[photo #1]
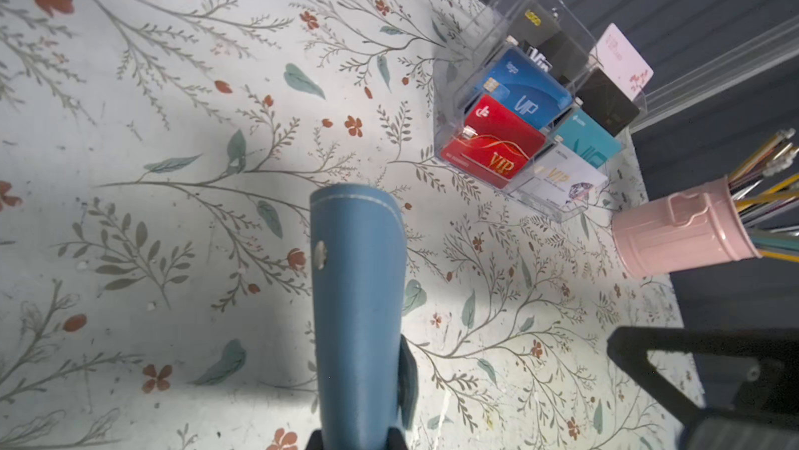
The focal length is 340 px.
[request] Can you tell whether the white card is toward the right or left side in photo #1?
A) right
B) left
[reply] A
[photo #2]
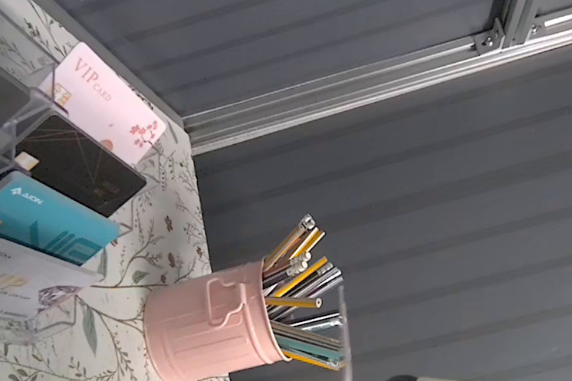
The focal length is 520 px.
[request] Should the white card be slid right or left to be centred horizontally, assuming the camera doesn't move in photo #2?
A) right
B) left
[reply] A
